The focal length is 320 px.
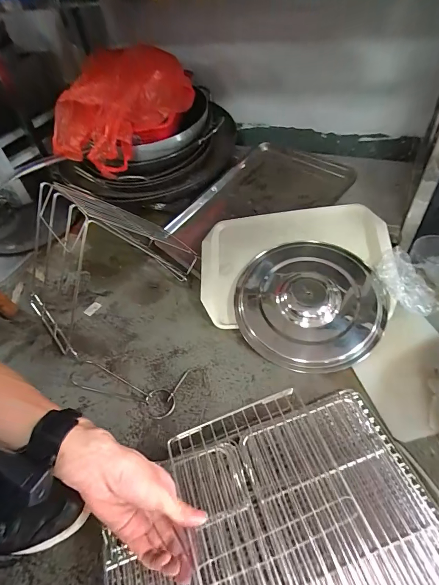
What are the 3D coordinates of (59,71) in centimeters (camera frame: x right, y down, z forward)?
(-62.7, -86.8, 125.4)

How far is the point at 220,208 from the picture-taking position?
3.117 feet

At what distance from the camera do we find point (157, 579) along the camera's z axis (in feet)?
1.254

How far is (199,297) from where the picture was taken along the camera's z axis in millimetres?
763

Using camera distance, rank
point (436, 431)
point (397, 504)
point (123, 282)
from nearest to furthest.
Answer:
point (397, 504)
point (436, 431)
point (123, 282)

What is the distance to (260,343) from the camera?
0.658 m

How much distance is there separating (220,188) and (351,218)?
0.396 meters

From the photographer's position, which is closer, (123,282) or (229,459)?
(229,459)

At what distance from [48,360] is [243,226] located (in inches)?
21.10

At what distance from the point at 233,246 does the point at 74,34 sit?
92.5cm

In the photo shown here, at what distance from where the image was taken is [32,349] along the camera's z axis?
707 millimetres

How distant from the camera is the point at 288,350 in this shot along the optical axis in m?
0.637

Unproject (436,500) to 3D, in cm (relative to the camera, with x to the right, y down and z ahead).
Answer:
(30.8, 29.5, 45.3)

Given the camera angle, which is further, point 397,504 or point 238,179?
point 238,179

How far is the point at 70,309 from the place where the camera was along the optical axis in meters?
0.760

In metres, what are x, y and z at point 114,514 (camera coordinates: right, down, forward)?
(-0.112, 0.238, 0.343)

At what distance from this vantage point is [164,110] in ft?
2.677

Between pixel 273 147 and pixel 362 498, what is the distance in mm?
890

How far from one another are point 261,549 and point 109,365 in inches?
16.67

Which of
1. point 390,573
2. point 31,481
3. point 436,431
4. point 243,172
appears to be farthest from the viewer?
point 243,172

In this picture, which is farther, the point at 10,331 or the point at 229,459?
the point at 10,331

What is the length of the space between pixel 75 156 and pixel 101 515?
0.731 m

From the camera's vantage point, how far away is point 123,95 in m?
0.769
